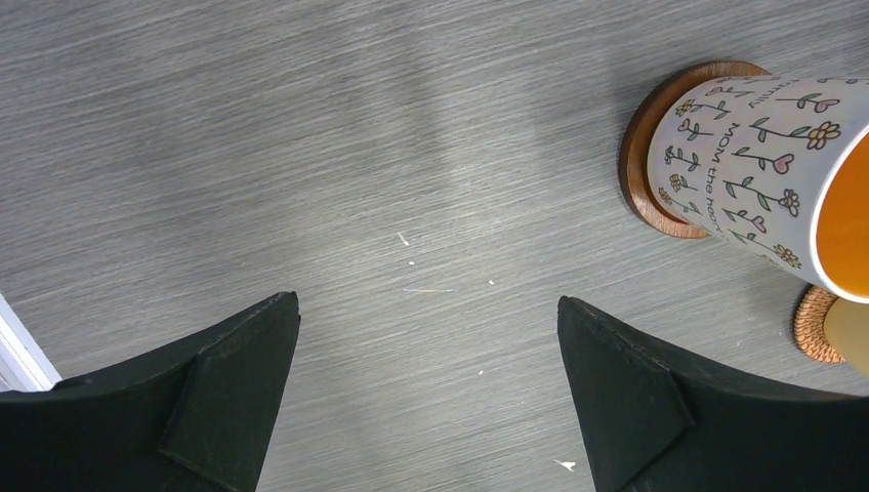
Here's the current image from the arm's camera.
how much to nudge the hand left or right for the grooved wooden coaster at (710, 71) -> Right: 162 millimetres
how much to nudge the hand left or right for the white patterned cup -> Right: 141 millimetres
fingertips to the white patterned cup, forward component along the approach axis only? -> 76 millimetres
